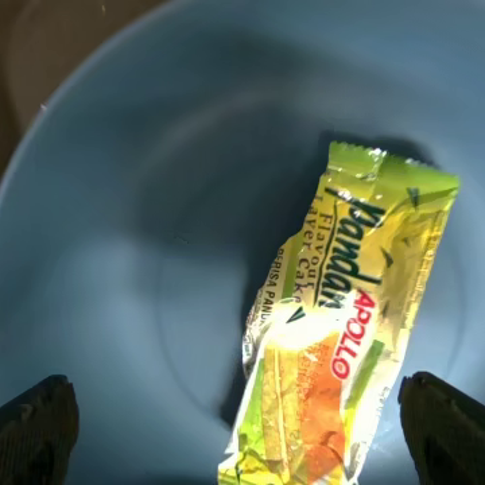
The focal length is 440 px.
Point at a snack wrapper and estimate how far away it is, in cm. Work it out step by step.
Position in the image: (337, 298)
Endpoints: (254, 302), (404, 350)
Span in pixels = √((404 - 254)² + (350 - 302)²) = 157 px
True span ≈ 5.2 cm
Distance = focal length · true span / span in pixels = 440 · 5.2 / 157 = 14.6 cm
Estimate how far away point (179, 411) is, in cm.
17.0
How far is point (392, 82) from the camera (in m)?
0.141
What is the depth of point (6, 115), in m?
0.183
